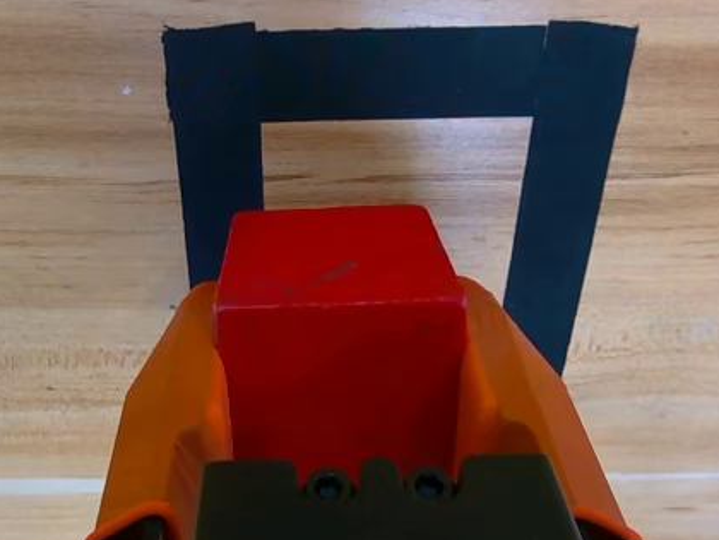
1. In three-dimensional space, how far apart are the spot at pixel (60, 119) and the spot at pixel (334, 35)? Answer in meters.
0.065 m
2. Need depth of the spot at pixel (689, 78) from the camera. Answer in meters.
0.157 m
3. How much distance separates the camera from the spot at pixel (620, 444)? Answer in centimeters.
20.7 cm
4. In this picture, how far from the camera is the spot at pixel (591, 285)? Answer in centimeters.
18.0 cm
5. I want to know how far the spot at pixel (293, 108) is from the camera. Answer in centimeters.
15.1 cm
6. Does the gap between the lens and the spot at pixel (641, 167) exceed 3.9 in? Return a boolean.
true
